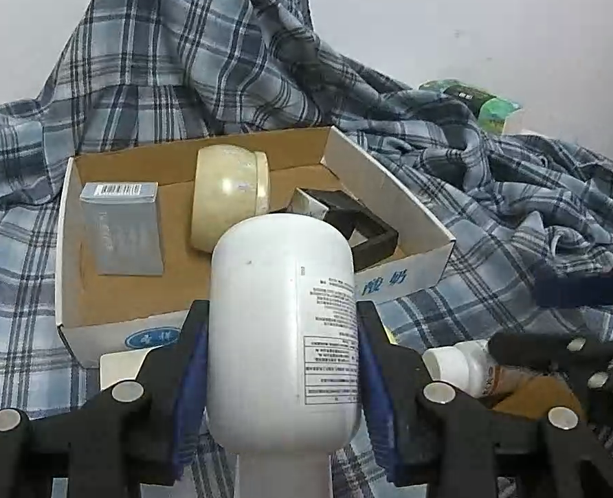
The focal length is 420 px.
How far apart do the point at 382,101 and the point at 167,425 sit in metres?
0.38

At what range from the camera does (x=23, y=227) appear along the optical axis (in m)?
0.27

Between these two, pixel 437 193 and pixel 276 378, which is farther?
pixel 437 193

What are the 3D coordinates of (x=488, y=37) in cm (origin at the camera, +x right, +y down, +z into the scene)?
(31.6, -34.7, 60.3)

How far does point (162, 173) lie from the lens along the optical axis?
1.126ft

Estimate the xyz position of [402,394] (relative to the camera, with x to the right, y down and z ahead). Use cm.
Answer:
(1.9, 3.0, 8.1)

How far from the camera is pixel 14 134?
289mm

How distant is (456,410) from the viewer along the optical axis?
7.3 cm

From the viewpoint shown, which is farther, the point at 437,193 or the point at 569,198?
the point at 437,193

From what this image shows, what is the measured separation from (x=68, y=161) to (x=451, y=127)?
0.36m

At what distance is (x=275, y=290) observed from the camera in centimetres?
9.7

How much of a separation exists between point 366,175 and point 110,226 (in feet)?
0.69

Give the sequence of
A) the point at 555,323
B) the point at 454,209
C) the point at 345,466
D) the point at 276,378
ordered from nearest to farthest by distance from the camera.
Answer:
the point at 276,378 < the point at 345,466 < the point at 555,323 < the point at 454,209

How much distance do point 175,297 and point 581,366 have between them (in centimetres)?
22.9

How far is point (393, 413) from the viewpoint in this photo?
0.08 metres

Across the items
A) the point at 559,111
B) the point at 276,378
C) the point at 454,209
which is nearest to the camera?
the point at 276,378

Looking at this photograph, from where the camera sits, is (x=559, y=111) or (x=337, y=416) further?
(x=559, y=111)

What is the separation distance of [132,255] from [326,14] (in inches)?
15.88

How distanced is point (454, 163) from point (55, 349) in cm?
35.6

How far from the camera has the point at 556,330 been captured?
255 millimetres

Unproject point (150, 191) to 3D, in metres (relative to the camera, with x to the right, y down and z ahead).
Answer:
(-0.091, -0.032, 0.234)

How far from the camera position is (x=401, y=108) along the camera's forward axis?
0.42 m

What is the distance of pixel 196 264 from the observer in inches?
11.24
